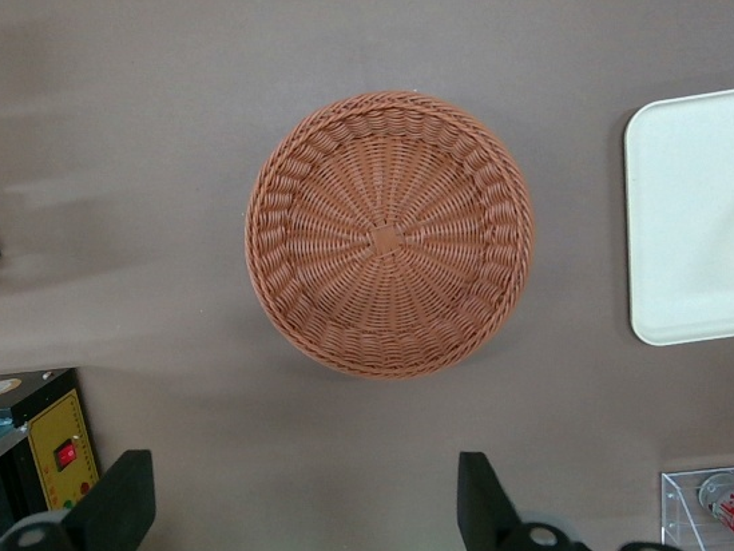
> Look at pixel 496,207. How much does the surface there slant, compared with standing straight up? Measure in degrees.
32
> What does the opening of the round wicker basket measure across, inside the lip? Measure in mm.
274
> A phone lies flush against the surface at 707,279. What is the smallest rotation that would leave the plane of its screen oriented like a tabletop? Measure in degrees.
0
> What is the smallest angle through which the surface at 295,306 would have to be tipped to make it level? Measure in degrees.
55
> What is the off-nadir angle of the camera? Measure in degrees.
11
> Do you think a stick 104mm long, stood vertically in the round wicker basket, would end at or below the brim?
no
